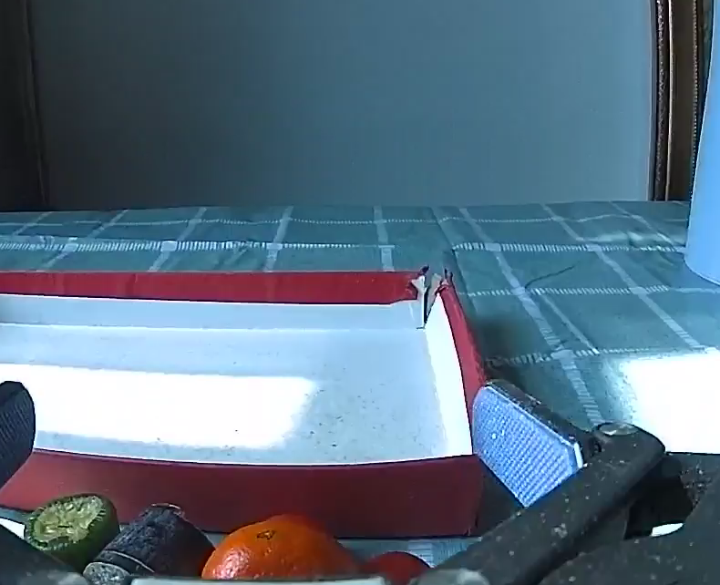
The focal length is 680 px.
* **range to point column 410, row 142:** 1177 mm
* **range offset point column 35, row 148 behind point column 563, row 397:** 1018 mm
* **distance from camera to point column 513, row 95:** 1103 mm
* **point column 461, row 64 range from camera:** 1109 mm
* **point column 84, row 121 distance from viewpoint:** 1310 mm
